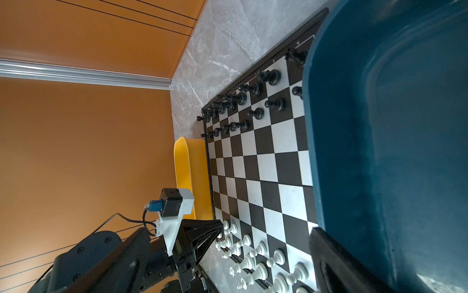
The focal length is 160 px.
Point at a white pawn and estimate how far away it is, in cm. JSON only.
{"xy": [278, 258], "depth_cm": 21.2}
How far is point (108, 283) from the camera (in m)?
0.065
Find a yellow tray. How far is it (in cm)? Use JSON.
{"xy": [190, 163], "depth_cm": 39.7}
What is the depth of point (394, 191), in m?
0.131
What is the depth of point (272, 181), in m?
0.223
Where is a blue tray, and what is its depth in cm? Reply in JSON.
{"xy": [385, 76], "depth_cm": 13.0}
